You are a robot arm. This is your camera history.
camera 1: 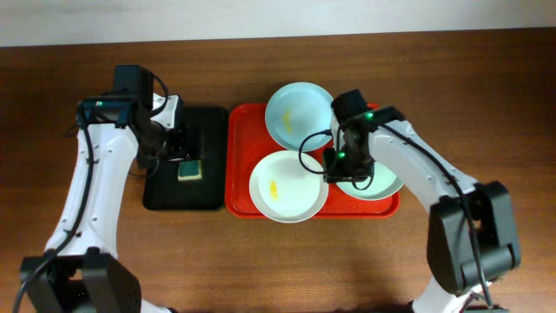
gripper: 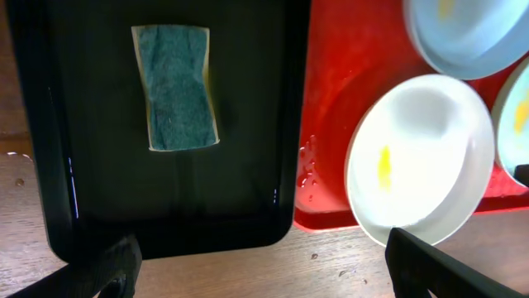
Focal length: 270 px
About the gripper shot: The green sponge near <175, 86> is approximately 4.7 cm in width.
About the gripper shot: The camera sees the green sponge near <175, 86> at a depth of 20.0 cm.
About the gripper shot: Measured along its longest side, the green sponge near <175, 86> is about 9.2 cm.
